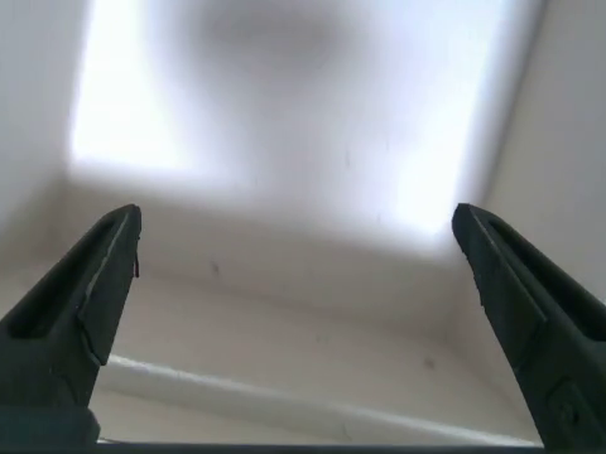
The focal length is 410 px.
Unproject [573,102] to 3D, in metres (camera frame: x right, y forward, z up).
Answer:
(0.149, 0.238, 0.069)

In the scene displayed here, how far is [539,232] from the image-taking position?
0.246 m

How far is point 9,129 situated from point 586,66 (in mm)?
326

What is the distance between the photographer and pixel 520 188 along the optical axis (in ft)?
0.881

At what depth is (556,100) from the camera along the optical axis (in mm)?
252

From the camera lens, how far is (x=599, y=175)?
0.702ft

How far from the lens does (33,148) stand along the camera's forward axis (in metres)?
0.252

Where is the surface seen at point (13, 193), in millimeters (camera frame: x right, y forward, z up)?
(-182, 244, 21)

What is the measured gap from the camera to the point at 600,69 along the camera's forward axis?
224 millimetres

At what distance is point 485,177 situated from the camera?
0.966 ft

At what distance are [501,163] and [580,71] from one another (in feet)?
0.231

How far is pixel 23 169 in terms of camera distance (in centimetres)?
24.8

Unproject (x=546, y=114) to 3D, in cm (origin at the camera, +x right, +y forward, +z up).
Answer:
(14.5, 25.8, 6.8)

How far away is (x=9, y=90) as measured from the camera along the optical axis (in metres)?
0.221
